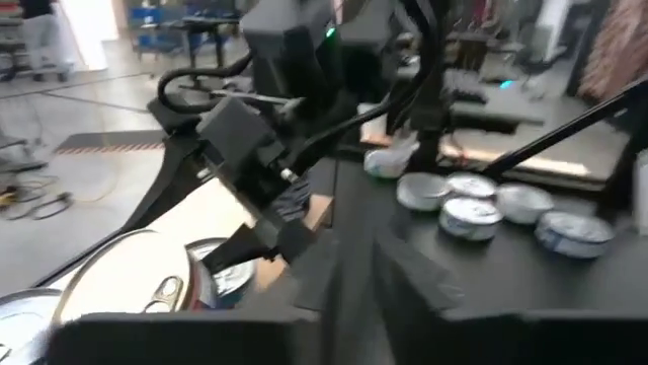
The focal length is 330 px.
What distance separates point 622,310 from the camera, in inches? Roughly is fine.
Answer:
15 inches
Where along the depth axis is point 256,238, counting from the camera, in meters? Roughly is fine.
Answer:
0.24 meters
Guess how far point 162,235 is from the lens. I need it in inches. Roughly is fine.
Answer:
8 inches
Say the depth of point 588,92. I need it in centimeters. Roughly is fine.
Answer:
407 centimeters
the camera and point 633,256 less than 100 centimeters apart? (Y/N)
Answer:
Y
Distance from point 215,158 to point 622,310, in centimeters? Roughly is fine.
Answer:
47 centimeters
